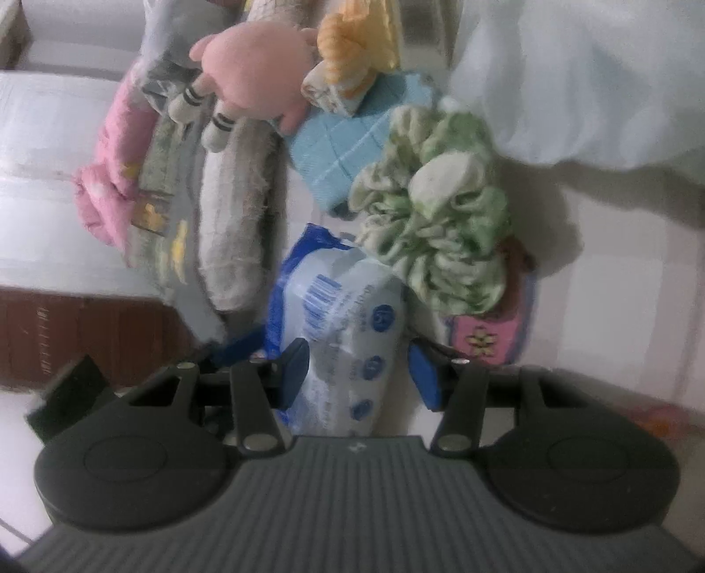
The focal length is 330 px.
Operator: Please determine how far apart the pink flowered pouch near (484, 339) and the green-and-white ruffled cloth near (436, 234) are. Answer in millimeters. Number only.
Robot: 53
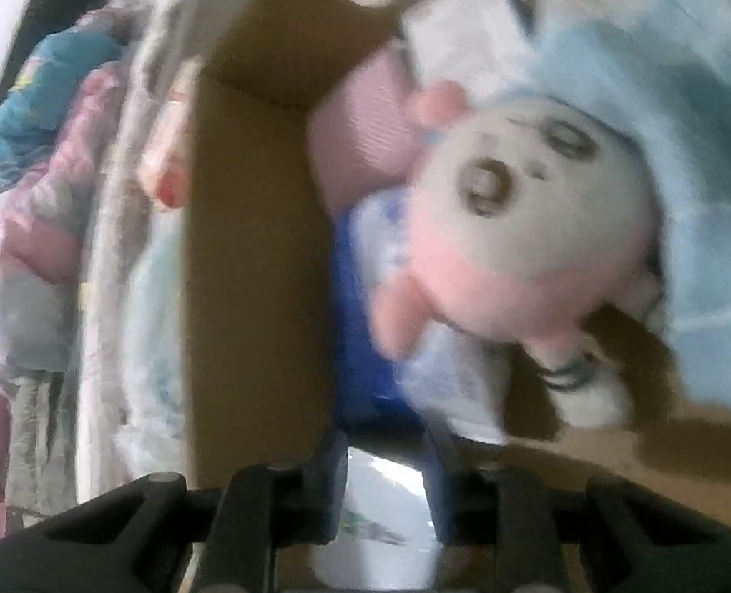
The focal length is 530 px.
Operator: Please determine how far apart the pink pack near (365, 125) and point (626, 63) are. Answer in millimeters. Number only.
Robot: 179
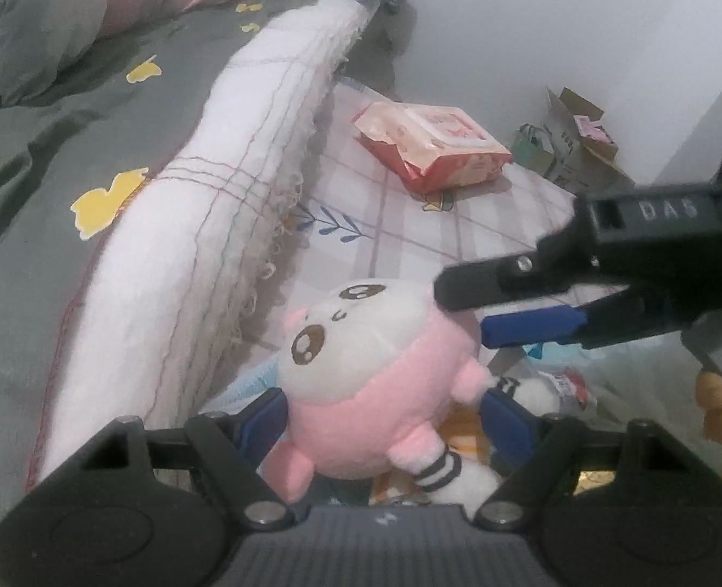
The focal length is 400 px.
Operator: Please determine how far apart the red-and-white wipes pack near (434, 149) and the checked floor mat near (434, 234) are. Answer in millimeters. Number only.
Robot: 85
